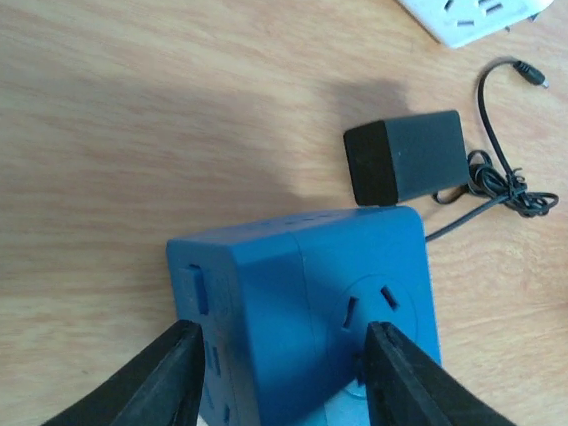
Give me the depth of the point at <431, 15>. about 7.4 in
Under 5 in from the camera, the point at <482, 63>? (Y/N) N
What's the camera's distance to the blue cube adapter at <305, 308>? about 3.3 in
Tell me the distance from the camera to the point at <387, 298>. about 3.9 in
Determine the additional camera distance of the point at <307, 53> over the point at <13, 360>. about 2.2 in
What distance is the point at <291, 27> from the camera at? about 6.3 in
